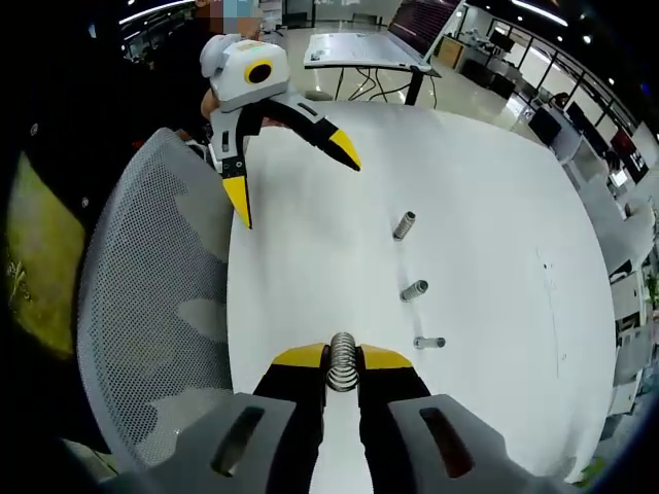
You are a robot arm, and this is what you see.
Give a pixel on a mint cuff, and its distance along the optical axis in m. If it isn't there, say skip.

skip

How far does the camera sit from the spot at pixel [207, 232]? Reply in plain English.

The depth is 0.284 m.

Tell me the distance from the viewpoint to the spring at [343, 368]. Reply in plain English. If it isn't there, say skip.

Roughly 0.094 m.

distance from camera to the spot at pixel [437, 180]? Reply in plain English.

It's roughly 0.361 m from the lens.

